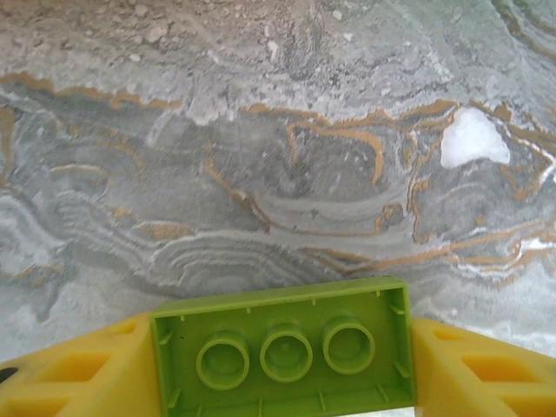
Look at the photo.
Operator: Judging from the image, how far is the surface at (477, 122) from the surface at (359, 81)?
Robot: 0.037 m
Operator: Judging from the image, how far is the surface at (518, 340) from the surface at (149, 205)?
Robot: 0.117 m
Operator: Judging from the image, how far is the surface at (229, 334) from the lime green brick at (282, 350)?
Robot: 0.014 m
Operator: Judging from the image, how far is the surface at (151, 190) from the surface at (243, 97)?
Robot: 0.037 m
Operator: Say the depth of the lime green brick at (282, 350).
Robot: 0.088 m
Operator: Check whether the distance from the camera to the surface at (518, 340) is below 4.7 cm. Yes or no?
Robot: no
